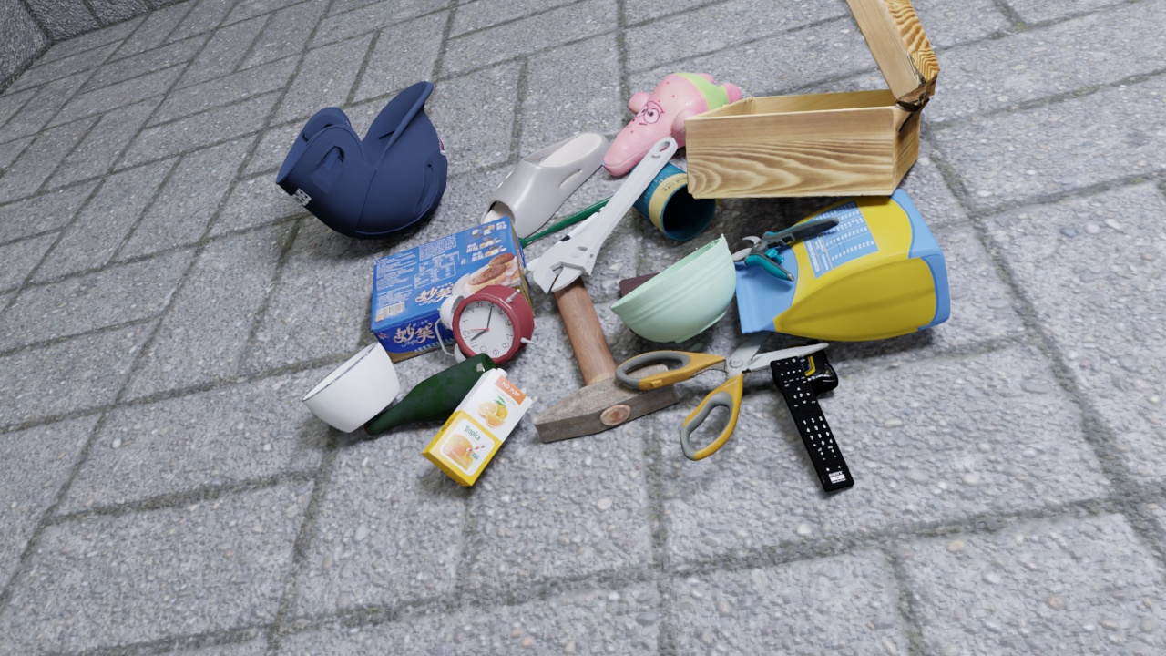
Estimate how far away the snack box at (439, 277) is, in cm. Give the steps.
Edge pixels: (370, 316), (524, 264)
Actual span: about 22.0 cm
Apparent span = sqrt((524 - 370)^2 + (316 - 264)^2) = 163 px
Focal length: about 840 px
Distance = focal length * actual span / apparent span = 840 * 22.0 / 163 = 113.4 cm
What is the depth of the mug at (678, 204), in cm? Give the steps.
Edge pixels: (650, 183), (704, 229)
Actual span: about 9.6 cm
Apparent span = sqrt((704 - 650)^2 + (229 - 183)^2) = 71 px
Distance = focal length * actual span / apparent span = 840 * 9.6 / 71 = 113.6 cm
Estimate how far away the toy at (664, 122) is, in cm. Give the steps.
Edge pixels: (603, 163), (737, 86)
Actual span: about 23.5 cm
Apparent span = sqrt((737 - 603)^2 + (163 - 86)^2) = 155 px
Distance = focal length * actual span / apparent span = 840 * 23.5 / 155 = 127.4 cm
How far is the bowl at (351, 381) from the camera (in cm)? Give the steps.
Edge pixels: (315, 415), (390, 358)
Actual span: about 11.5 cm
Apparent span = sqrt((390 - 315)^2 + (415 - 358)^2) = 94 px
Distance = focal length * actual span / apparent span = 840 * 11.5 / 94 = 102.8 cm
